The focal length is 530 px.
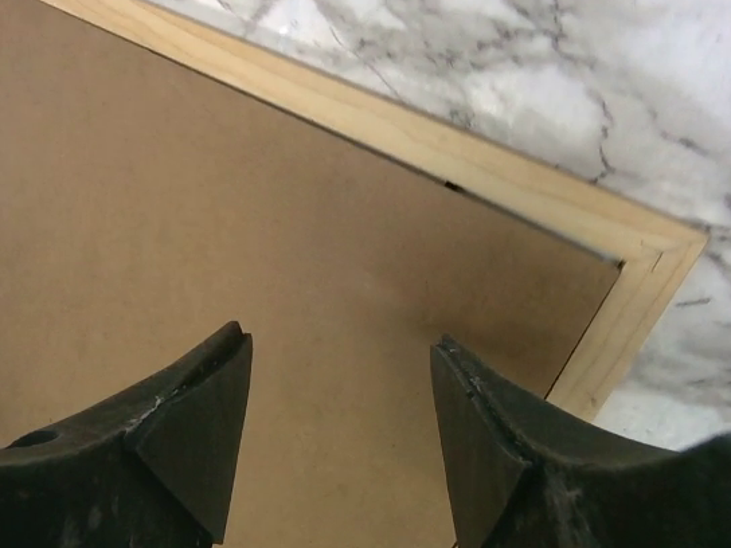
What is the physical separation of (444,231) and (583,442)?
0.12 metres

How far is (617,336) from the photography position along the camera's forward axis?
0.551ft

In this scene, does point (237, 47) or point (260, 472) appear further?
point (260, 472)

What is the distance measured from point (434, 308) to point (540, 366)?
4.1 centimetres

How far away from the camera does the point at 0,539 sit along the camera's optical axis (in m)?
0.05

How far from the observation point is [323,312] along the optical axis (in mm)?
206

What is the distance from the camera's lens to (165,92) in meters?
0.22

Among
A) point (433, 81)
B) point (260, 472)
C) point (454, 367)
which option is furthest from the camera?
point (260, 472)

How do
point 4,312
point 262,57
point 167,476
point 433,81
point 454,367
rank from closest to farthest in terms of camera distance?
1. point 167,476
2. point 454,367
3. point 433,81
4. point 262,57
5. point 4,312

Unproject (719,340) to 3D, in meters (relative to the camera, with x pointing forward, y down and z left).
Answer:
(0.159, 0.020, -0.107)

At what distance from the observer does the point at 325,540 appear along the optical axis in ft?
0.74

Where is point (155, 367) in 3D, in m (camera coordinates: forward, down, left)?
(0.255, 0.046, 0.103)

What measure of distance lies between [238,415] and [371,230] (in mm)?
83

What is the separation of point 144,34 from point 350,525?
0.738 ft

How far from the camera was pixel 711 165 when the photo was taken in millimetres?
151

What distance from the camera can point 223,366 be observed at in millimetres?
124

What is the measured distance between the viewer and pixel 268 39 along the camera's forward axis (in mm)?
198

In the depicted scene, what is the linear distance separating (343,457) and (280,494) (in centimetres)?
4.1

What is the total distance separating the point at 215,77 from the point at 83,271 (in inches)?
4.88

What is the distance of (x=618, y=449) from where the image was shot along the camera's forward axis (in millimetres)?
69

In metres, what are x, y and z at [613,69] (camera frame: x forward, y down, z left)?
(0.155, -0.060, -0.073)

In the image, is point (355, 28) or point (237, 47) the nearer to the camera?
point (355, 28)

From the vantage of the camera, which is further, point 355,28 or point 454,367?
point 355,28
